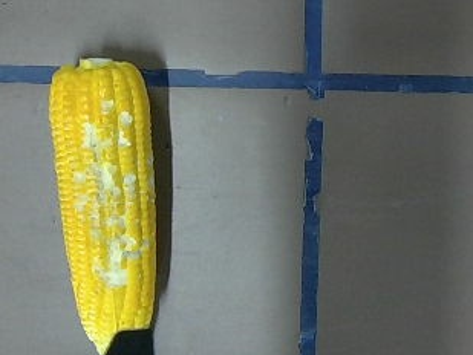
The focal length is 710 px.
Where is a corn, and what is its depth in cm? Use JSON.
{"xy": [100, 104], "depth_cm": 36.4}
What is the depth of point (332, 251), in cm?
42.3
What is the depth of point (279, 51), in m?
0.403
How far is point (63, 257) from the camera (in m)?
0.421
